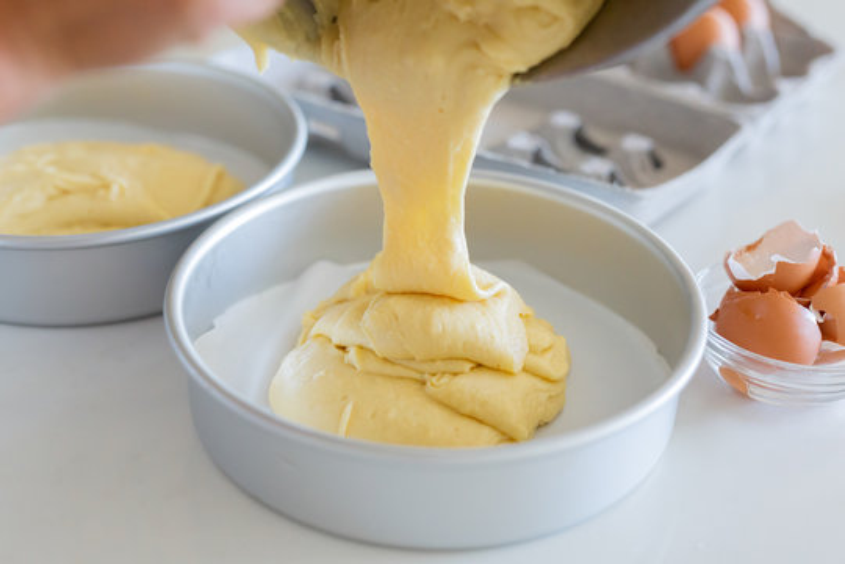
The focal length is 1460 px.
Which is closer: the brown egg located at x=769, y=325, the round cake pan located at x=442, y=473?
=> Closer: the round cake pan
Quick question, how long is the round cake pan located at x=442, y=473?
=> around 7.7 inches
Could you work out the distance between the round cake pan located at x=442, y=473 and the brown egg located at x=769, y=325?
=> About 6.6 inches.
